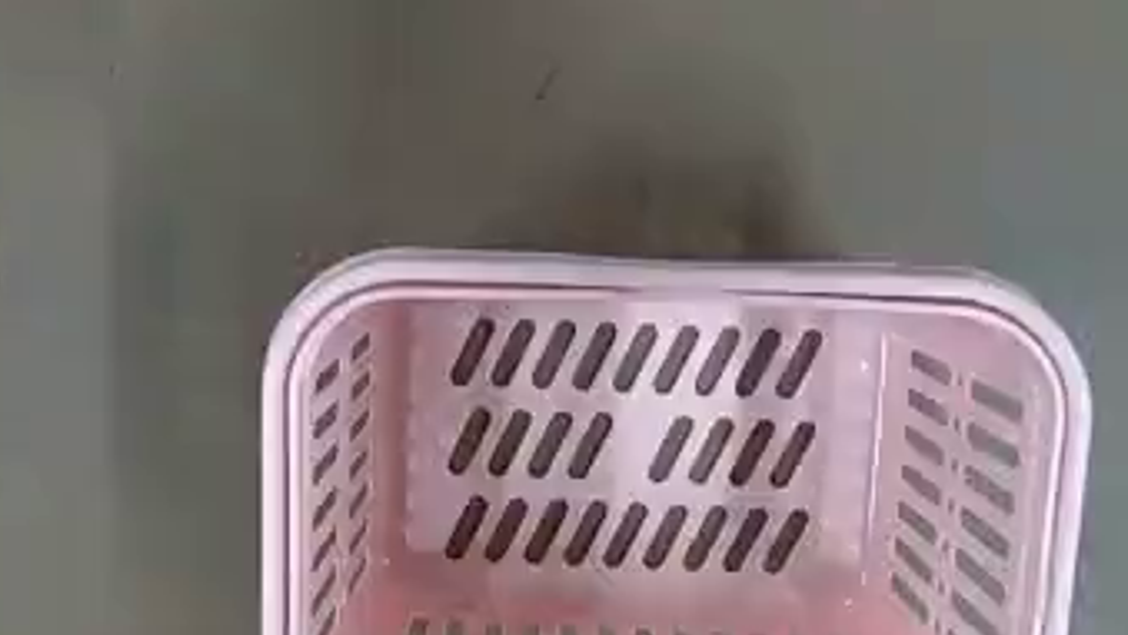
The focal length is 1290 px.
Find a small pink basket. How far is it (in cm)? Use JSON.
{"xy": [623, 523], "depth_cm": 59.1}
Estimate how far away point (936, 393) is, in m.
0.52
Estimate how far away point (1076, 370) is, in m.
0.43
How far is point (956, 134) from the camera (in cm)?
55.6
